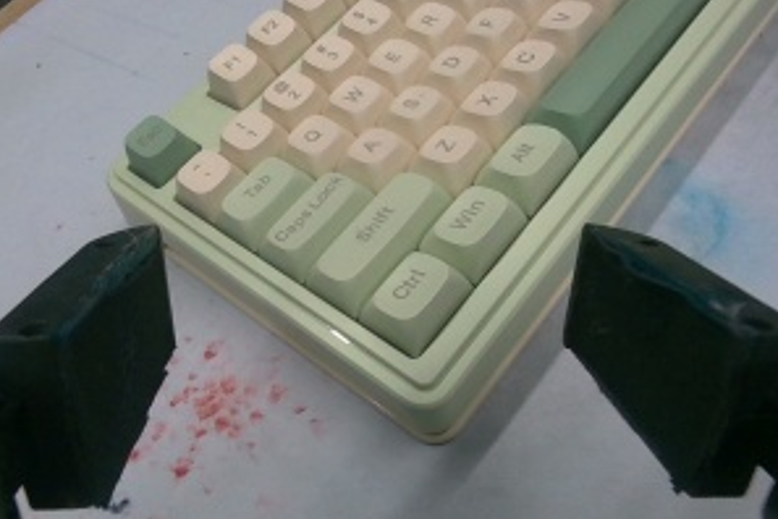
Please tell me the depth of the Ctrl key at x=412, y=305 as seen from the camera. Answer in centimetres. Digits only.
12.9

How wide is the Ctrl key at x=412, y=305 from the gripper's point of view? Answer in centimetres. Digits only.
2.2

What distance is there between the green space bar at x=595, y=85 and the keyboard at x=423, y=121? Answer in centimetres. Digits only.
4.6

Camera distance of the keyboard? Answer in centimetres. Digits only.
15.9

